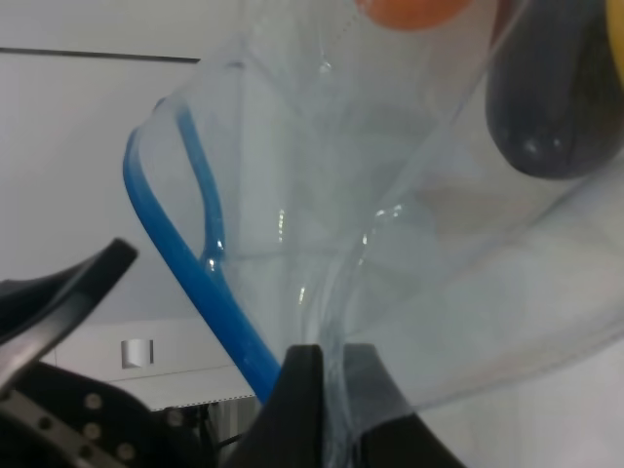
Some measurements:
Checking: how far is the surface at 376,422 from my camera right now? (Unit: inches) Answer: 3.5
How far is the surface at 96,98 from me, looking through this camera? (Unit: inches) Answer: 27.8
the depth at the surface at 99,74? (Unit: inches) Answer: 27.6
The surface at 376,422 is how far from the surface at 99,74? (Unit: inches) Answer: 27.5
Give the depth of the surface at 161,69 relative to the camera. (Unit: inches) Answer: 28.0
